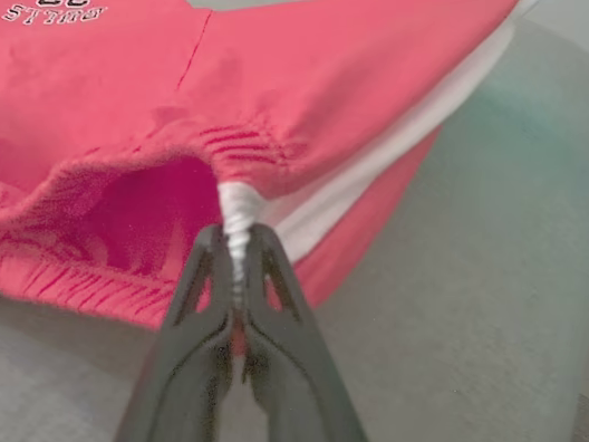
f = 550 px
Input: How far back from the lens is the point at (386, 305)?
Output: Around 0.230 m.
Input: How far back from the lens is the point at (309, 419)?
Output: Around 0.069 m.
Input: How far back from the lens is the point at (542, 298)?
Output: Around 0.272 m.
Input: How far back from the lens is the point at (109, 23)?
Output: Around 0.294 m.
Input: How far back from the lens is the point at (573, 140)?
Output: Around 0.391 m.
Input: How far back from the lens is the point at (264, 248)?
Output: Around 0.098 m.
